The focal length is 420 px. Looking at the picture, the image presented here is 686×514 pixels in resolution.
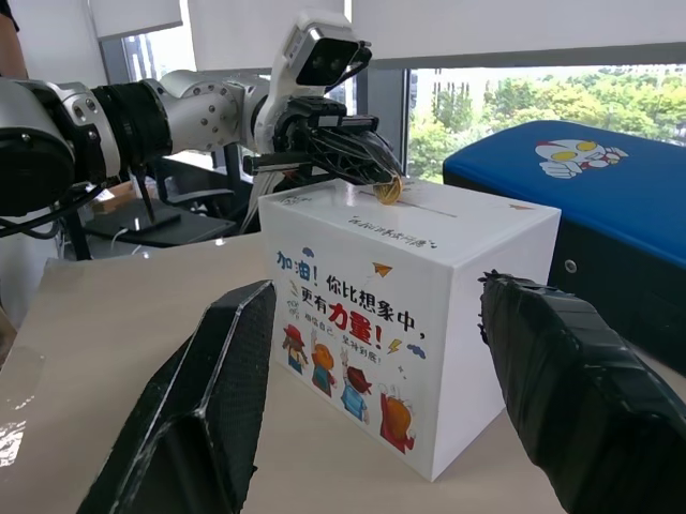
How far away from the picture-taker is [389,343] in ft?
0.764

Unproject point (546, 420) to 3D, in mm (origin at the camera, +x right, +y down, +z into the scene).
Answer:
(35, 27, 71)

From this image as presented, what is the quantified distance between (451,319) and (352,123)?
6.72 inches

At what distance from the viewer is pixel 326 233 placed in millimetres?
254

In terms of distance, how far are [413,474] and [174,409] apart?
233mm

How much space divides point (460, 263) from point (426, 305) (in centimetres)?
2.8

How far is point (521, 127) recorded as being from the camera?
50.4 centimetres

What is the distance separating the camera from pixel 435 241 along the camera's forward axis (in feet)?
0.717

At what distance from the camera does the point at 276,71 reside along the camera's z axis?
303 mm

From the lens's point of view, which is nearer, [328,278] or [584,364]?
[584,364]

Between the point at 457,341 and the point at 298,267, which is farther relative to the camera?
the point at 298,267

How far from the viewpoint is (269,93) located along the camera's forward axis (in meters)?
0.311

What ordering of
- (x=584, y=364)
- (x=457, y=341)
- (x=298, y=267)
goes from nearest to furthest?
1. (x=584, y=364)
2. (x=457, y=341)
3. (x=298, y=267)

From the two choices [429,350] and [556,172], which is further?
[556,172]

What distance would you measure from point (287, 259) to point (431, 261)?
120 mm

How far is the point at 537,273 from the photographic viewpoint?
0.250 metres

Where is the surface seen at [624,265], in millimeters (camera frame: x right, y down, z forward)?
(240, 6, 350)

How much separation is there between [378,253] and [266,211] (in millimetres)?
107

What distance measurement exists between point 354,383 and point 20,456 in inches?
8.96

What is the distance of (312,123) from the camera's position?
0.968ft

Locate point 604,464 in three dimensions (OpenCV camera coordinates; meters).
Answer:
(0.039, 0.030, 0.061)

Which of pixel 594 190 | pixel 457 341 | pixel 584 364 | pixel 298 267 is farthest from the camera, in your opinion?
pixel 594 190

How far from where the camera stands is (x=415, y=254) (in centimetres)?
20.7
